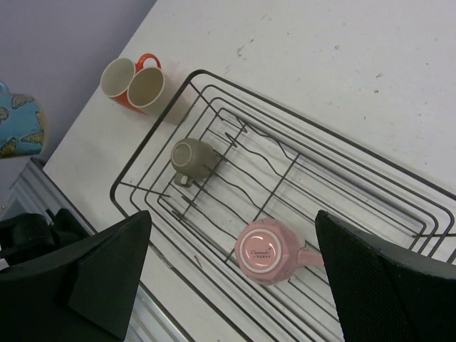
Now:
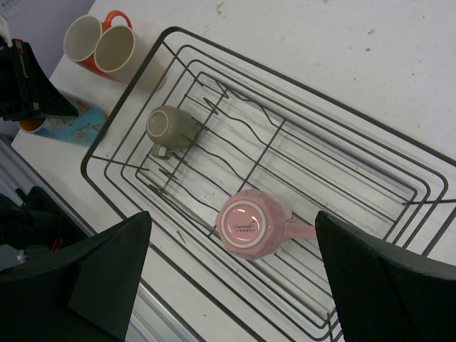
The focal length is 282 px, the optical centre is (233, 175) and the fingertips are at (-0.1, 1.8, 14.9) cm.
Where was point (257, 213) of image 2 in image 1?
[274, 241]
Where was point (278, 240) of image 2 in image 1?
[292, 267]
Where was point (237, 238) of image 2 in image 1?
[254, 263]
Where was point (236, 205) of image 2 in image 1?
[254, 232]
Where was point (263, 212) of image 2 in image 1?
[279, 240]
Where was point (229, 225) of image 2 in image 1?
[247, 251]
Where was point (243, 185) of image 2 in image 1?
[259, 214]
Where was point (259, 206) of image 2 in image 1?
[275, 234]
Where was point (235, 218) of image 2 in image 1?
[253, 244]
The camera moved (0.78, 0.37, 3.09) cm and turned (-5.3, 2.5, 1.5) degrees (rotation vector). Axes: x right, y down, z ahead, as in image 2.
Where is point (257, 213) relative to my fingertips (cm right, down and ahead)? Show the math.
Match in image 1: (274, 241)
Lens distortion: small
With the camera's turn undone = (274, 241) rotated by (5.3, -2.5, -1.5) degrees = (262, 213)
Disparity in x = 262 − 257 = 5 px, too small to triangulate
Estimated depth ≈ 27.8 cm
Right of the camera = (x − centre x) × depth / focal length = (257 − 233) × 27.8 / 282 = 2.4 cm
Down from the camera = (y − centre y) × depth / focal length = (213 − 175) × 27.8 / 282 = 3.7 cm
Offset = (right, down, depth) − fingertips = (2.4, 3.7, 27.8) − (-0.1, 1.8, 14.9) = (2.5, 1.9, 12.9) cm
Between the fingers? no
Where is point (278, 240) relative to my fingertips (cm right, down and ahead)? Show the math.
Match in image 1: (292, 267)
Lens distortion: small
With the camera's turn undone = (292, 267) rotated by (5.3, -2.5, -1.5) degrees = (280, 237)
Disparity in y = 237 − 240 = -3 px, too small to triangulate
Estimated depth ≈ 28.9 cm
Right of the camera = (x − centre x) × depth / focal length = (278 − 233) × 28.9 / 282 = 4.6 cm
Down from the camera = (y − centre y) × depth / focal length = (240 − 175) × 28.9 / 282 = 6.7 cm
Offset = (right, down, depth) − fingertips = (4.6, 6.7, 28.9) − (-0.1, 1.8, 14.9) = (4.7, 4.9, 14.0) cm
Between the fingers? no
